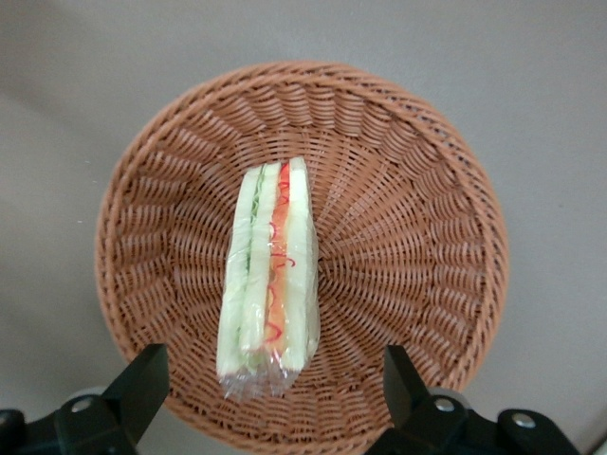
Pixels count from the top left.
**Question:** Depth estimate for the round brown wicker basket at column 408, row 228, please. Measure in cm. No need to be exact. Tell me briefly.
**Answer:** The round brown wicker basket at column 408, row 228 sits about 29 centimeters away.

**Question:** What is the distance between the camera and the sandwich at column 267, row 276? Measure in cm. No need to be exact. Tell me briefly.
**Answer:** Around 21 centimeters.

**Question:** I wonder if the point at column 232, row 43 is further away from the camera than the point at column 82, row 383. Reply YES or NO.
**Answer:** NO

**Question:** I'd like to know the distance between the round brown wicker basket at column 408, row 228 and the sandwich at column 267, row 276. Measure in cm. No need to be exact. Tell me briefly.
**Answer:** I'd say 13 centimeters.

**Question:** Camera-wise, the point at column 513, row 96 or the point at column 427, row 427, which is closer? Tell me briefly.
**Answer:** The point at column 427, row 427 is the nearer one.

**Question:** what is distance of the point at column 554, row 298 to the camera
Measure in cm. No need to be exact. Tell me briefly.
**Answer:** I'd estimate 31 centimeters.

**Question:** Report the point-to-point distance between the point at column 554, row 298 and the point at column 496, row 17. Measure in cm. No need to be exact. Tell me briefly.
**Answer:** Estimated: 23 centimeters.

